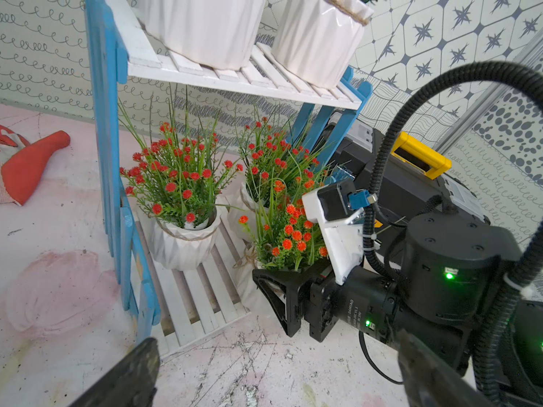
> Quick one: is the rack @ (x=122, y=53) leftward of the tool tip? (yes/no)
Yes
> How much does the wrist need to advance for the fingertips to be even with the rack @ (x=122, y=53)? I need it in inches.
The axial distance from the jaws to the rack @ (x=122, y=53) is 4.5 in.
